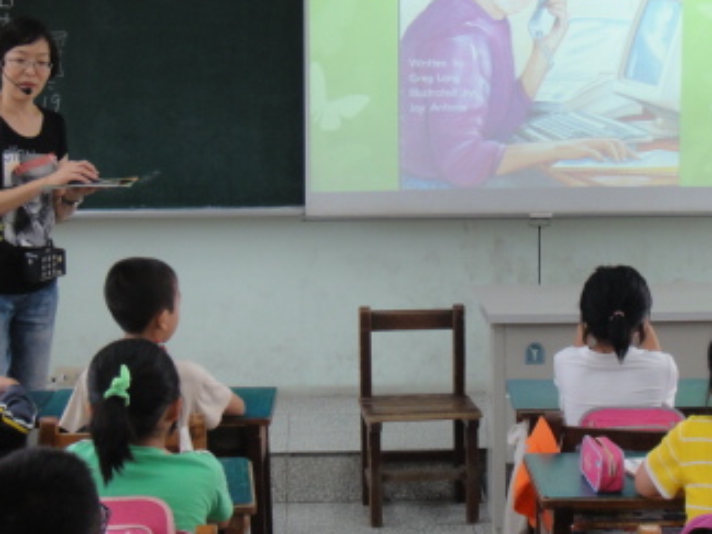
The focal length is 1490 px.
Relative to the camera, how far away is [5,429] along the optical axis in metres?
3.38

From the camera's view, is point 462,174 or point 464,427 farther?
point 462,174

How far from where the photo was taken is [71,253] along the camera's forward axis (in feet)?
19.7

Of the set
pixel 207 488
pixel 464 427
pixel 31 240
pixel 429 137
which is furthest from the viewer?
pixel 429 137

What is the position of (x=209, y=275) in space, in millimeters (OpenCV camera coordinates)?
(-585, 34, 6051)

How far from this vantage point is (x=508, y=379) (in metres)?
4.58

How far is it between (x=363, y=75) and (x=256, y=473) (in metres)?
2.34

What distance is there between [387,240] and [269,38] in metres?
0.93

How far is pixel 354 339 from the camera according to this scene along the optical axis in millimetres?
6075

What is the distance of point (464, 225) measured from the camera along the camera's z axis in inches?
237

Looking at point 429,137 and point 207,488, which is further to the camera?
point 429,137

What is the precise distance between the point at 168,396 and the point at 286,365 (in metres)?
3.38

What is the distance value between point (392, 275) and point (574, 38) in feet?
3.95

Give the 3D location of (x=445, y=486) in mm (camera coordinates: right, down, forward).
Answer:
(313, 770, 5227)

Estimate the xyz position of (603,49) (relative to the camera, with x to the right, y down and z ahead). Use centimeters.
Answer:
(97, -85, 577)

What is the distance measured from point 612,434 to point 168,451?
94 cm

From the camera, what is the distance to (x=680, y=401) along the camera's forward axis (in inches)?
150

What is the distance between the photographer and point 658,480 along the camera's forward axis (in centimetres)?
288

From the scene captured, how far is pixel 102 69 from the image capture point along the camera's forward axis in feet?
19.2

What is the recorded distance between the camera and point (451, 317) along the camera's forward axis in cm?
502

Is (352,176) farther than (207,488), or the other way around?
(352,176)

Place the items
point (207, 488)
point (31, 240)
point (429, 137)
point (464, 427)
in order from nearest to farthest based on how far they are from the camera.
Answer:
1. point (207, 488)
2. point (31, 240)
3. point (464, 427)
4. point (429, 137)

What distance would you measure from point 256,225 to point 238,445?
92.2 inches
